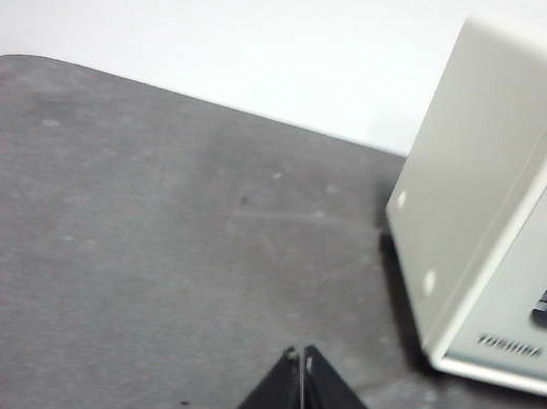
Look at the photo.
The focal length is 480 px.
Query: the oven less than 300 mm from the end effector fingertips
Write 1 for yes and 0 for no.
Result: 1
